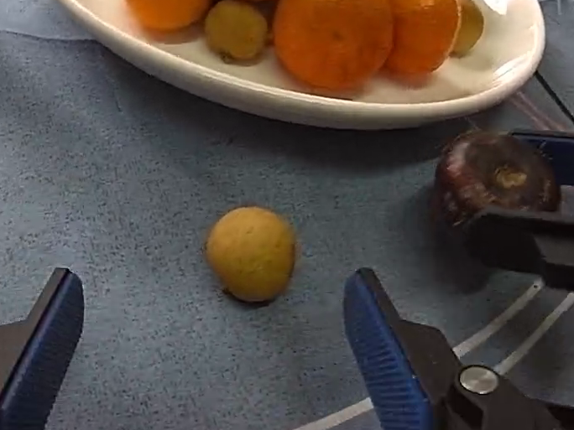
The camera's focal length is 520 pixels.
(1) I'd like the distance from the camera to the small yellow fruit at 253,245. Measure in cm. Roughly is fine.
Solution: 14 cm
